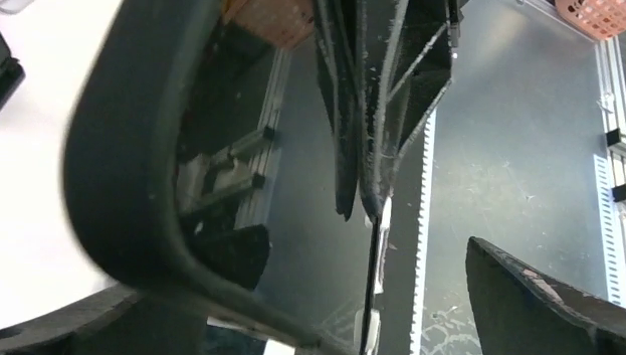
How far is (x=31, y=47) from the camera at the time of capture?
0.441 m

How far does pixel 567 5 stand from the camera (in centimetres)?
81.4

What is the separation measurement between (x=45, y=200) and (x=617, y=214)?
811mm

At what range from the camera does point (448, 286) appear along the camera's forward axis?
519mm

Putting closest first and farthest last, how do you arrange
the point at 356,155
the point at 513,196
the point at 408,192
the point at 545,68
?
1. the point at 356,155
2. the point at 408,192
3. the point at 513,196
4. the point at 545,68

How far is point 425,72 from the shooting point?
179mm

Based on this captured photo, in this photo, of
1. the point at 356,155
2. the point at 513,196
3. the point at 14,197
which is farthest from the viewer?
the point at 513,196

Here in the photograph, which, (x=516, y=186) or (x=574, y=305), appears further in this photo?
(x=516, y=186)

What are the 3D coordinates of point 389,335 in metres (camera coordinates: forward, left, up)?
(0.466, -0.084, -0.173)

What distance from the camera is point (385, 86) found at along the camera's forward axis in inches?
5.43

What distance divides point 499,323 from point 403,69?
3.70 inches

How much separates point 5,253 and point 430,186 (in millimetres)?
454

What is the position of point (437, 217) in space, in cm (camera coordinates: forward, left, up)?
(54.9, -16.1, -5.2)

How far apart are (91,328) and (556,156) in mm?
752

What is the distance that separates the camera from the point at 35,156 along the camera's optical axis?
16.04 inches

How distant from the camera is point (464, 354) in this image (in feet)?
1.621

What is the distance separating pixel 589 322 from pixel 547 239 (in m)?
0.617

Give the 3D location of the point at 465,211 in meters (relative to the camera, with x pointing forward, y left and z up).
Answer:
(0.570, -0.206, -0.046)

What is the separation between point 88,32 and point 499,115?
0.562 meters

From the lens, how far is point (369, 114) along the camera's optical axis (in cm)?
13.7

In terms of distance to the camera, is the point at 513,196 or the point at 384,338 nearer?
the point at 384,338

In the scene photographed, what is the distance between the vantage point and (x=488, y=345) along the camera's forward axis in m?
0.118
